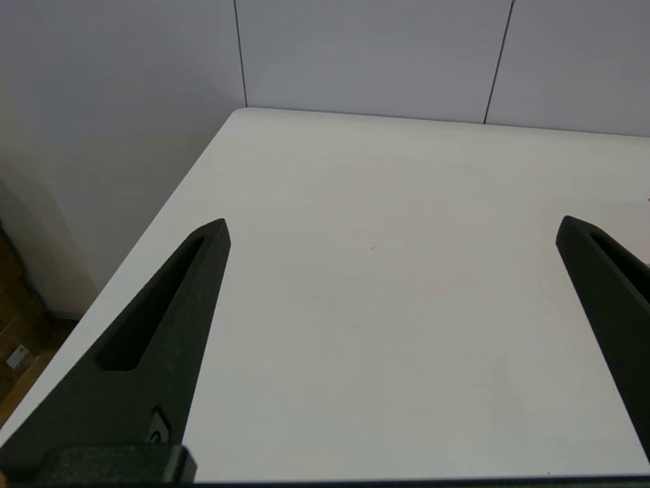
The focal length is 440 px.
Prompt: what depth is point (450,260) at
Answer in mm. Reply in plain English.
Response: In camera coordinates, point (450,260) has a depth of 433mm.

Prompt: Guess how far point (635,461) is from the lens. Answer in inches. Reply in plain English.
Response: In this image, the depth of point (635,461) is roughly 10.8in.

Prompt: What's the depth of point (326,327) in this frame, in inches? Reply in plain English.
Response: The camera sees point (326,327) at a depth of 14.4in.

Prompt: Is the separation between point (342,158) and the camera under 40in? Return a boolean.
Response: True

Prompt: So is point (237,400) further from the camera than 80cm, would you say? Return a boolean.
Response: False

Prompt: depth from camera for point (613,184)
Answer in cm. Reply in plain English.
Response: The z-distance from the camera to point (613,184) is 55.7cm.

